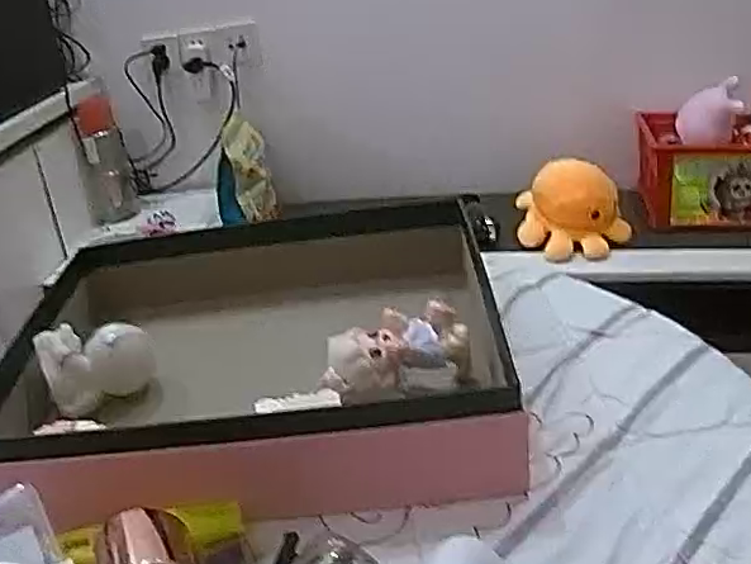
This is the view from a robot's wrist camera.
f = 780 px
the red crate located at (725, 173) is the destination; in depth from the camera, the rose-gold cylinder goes farther
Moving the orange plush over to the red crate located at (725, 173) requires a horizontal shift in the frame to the right.
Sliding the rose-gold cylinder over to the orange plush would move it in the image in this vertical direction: up.
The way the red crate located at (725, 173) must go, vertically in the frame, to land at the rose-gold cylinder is down.
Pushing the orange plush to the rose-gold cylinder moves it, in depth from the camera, closer
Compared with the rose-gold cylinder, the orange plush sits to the right in the photo.
